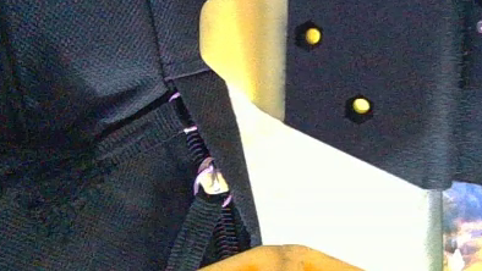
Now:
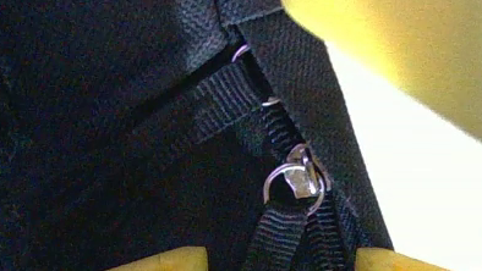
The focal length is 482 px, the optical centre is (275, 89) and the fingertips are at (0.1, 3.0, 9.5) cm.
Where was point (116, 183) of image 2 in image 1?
[88, 175]
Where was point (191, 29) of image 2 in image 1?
[146, 80]
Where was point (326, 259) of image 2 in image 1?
[225, 242]
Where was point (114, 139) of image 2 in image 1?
[91, 144]
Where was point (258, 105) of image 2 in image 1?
[183, 130]
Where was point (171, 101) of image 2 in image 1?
[129, 124]
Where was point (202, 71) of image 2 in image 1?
[150, 106]
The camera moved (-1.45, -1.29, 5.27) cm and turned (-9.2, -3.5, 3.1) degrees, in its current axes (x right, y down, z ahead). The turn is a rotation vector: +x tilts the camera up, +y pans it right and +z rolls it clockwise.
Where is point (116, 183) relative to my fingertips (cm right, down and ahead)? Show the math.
In image 1: (88, 175)
Lens distortion: small
Corrected for the turn = (88, 175) rotated by (9.2, 3.5, -3.1) degrees = (127, 105)
Disparity in y = 105 - 183 = -78 px
Pixels from centre = 105 - 89 = 16 px
Depth = (focal length * move down - pixels from centre * move ahead) / disparity = (482 * (-1.29) - 16 * 5.27) / (-78) = (-621.78 - 84.32) / (-78) = -706.1 / (-78) = 9.1 cm
Right of the camera = (x - centre x) * depth / focal length = (116 - 275) * 9.1 / 482 = -3.0 cm
Down from the camera = (y - centre y) * depth / focal length = (183 - 89) * 9.1 / 482 = 1.8 cm
From the fingertips = (right, down, depth) - fingertips = (-3.0, 1.8, 9.1) - (0.1, 3.0, 9.5) = (-3.1, -1.2, -0.4) cm
Would the fingertips close on that exact spot? maybe
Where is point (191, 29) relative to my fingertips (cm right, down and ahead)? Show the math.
In image 1: (146, 80)
Lens distortion: small, but the shift is too small to rely on once the turn is undone
Depth by eye ≈ 9.9 cm
Right of the camera = (x - centre x) * depth / focal length = (191 - 275) * 9.9 / 482 = -1.7 cm
Down from the camera = (y - centre y) * depth / focal length = (29 - 89) * 9.9 / 482 = -1.2 cm
From the fingertips = (right, down, depth) - fingertips = (-1.7, -1.2, 9.9) - (0.1, 3.0, 9.5) = (-1.8, -4.2, 0.4) cm
Would the fingertips close on that exact spot? no
